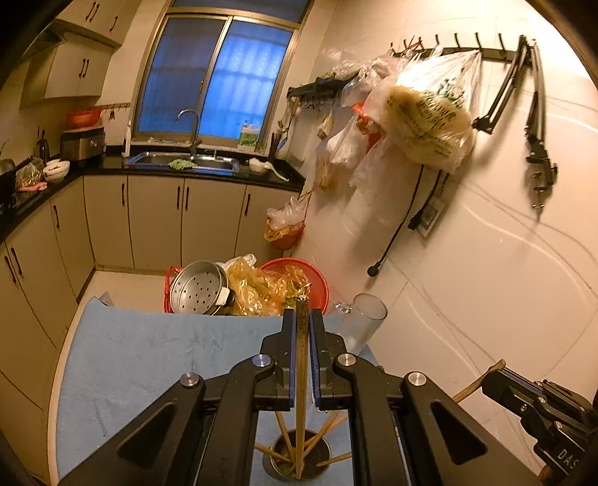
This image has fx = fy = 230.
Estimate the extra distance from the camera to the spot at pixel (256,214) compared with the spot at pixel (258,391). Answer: 1.31 metres more distance.
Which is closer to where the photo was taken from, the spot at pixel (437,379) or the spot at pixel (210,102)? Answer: The nearer one is the spot at pixel (437,379).
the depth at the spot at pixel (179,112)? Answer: Approximately 1.37 metres.
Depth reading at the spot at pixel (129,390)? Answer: 0.27 metres from the camera.
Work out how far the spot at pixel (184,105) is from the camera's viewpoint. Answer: Estimated at 1.36 metres.
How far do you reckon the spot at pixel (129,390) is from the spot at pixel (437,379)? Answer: It's about 0.67 metres.
